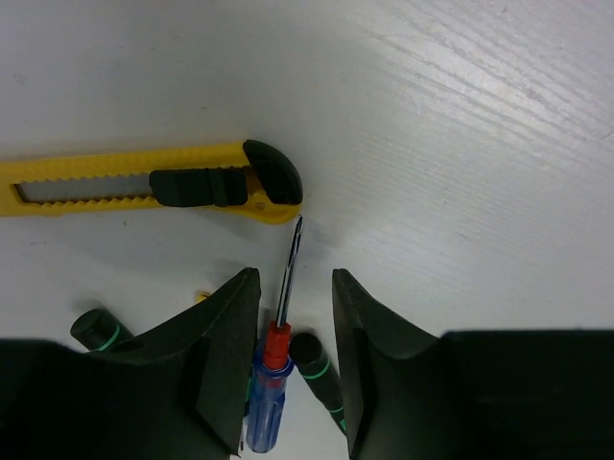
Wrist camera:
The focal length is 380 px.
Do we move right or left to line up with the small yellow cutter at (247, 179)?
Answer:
left
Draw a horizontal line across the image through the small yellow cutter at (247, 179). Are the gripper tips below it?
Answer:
yes
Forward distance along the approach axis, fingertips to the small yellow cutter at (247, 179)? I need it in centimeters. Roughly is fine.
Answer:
2 cm
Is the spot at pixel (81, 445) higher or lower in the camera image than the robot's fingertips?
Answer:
lower
